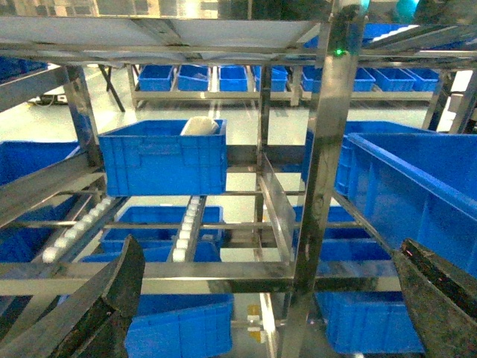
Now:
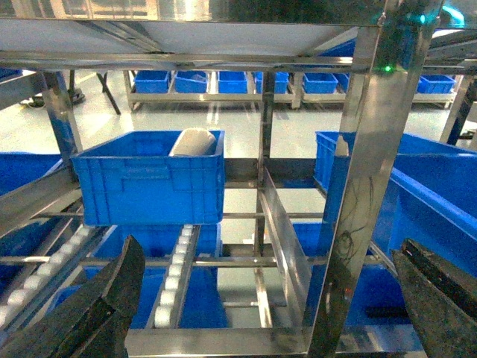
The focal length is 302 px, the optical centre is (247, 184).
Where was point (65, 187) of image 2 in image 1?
[84, 169]
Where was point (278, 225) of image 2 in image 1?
[274, 200]
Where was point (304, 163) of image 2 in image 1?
[300, 150]
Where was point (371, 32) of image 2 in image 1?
[326, 26]
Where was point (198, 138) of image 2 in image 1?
[203, 124]
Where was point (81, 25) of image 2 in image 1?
[131, 22]
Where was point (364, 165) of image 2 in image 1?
[326, 119]
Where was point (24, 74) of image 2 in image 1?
[49, 68]
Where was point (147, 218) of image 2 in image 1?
[161, 189]
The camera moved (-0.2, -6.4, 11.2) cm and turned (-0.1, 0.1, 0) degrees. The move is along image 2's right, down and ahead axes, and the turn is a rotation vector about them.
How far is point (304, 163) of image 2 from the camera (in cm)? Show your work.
Match in image 1: (300, 150)
Lens distortion: small
Without the rotation = (300, 150) rotated by (0.1, -0.1, 0) degrees = (299, 149)
Shift in y = 149 - 163 = -14 px
Pixels from centre = 149 - 184 = -35 px
Depth = (focal length * move down - pixels from centre * move ahead) / shift = (302 * (-6.4) - (-35) * 11.2) / (-14) = (-1932.8 - (-392)) / (-14) = -1540.8 / (-14) = 110.1 cm
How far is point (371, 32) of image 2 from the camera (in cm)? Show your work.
Match in image 1: (326, 26)
Lens distortion: small
Without the rotation = (326, 26) rotated by (0.1, -0.1, 0) degrees = (326, 25)
Shift in x = 326 - 371 = -45 px
Pixels from centre = 326 - 247 = 79 px
Depth = (focal length * move right - pixels from centre * move ahead) / shift = (302 * (-0.2) - 79 * 11.2) / (-45) = (-60.4 - 884.8) / (-45) = -945.2 / (-45) = 21.0 cm
